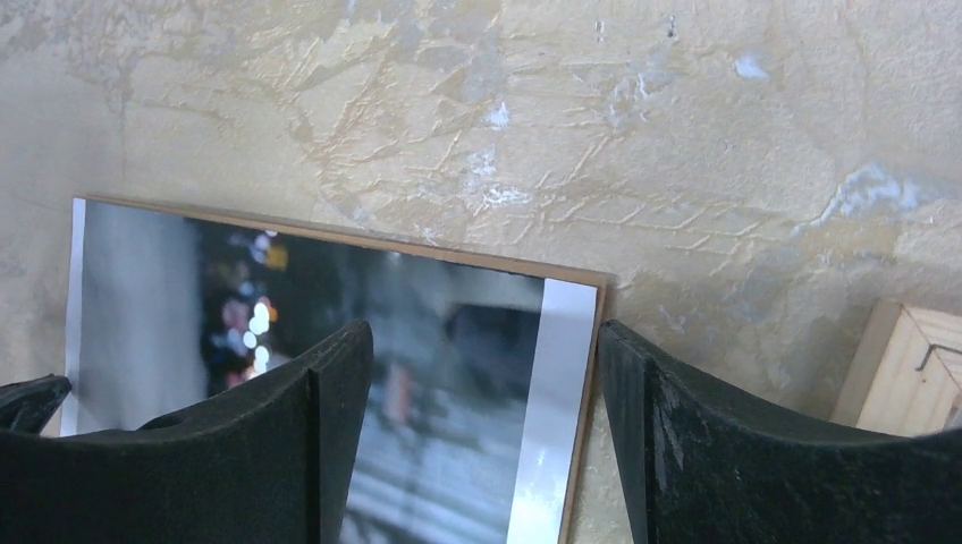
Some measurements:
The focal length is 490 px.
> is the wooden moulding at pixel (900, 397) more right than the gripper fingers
Yes.
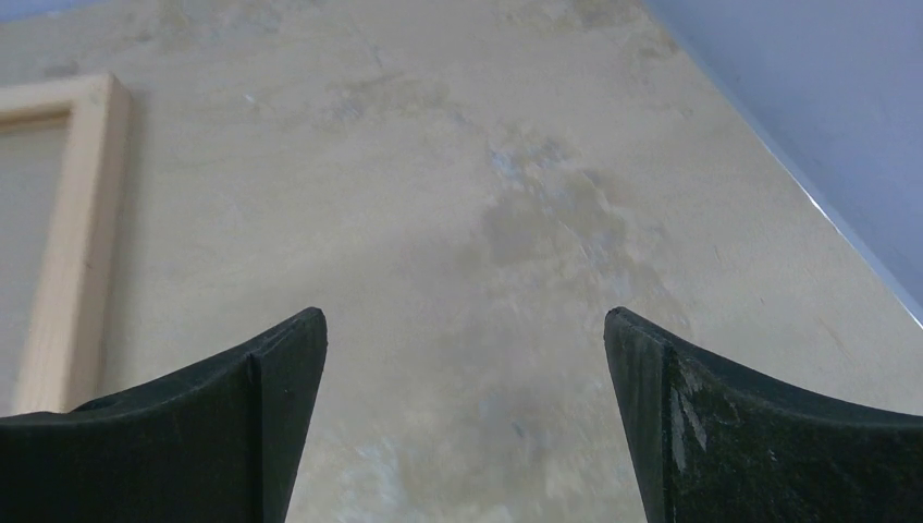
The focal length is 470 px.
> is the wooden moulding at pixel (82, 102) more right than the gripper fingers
No.
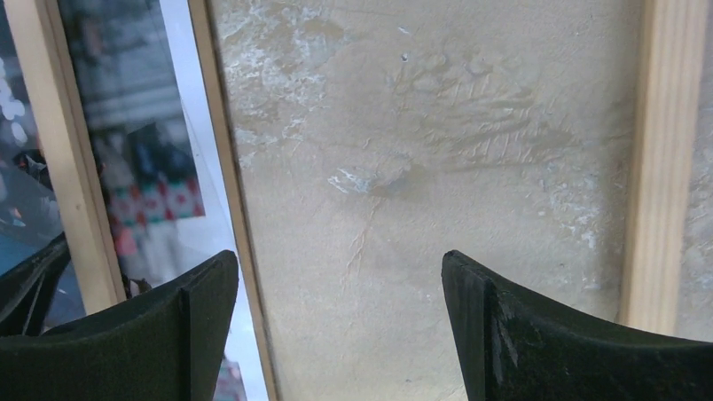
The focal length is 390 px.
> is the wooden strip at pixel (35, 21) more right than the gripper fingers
No.
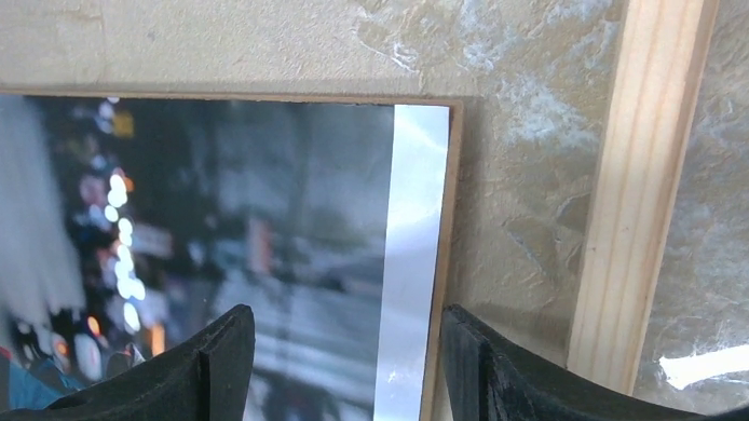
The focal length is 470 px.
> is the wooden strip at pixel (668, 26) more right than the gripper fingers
Yes.
